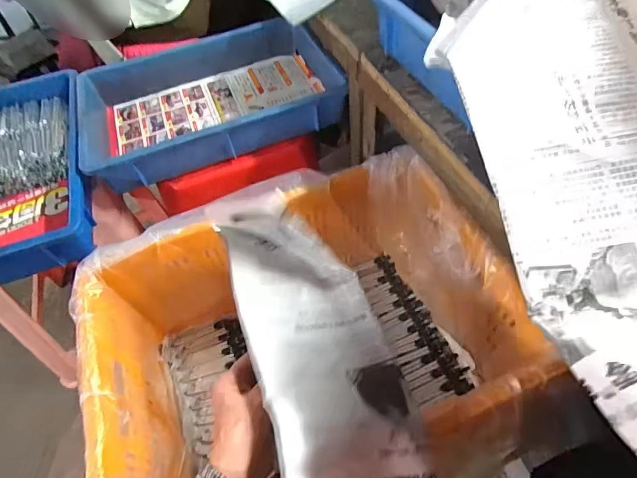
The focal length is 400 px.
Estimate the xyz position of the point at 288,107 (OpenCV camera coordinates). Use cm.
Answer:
(-4.8, -20.9, 64.1)

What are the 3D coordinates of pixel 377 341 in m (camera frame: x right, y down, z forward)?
(0.059, 0.102, 0.403)

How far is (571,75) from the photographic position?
0.792 ft

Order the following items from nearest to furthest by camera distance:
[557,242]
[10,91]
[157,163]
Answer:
1. [557,242]
2. [157,163]
3. [10,91]

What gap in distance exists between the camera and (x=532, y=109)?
9.23 inches

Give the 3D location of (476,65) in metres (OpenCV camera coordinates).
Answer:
(0.096, -0.105, 0.245)

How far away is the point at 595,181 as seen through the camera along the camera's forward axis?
0.219m

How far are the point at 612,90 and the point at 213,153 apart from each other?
0.532m

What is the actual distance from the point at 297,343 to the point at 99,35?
106.3cm

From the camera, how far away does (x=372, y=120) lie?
591 mm

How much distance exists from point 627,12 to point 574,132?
0.111 metres

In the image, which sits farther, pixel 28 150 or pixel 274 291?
pixel 28 150

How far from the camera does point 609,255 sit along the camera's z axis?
206mm

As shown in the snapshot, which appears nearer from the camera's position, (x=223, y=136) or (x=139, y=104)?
(x=223, y=136)

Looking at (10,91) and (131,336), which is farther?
(10,91)

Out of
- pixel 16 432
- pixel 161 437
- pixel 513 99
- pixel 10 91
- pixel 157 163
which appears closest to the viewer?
pixel 513 99

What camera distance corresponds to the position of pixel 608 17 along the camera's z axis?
26.3 centimetres

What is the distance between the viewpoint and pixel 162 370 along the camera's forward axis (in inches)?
24.03

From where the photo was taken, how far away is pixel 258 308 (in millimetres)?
391

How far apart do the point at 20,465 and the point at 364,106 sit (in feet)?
3.909

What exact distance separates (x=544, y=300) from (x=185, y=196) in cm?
58.8

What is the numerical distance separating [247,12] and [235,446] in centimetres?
98.1

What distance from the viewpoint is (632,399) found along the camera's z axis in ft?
0.525
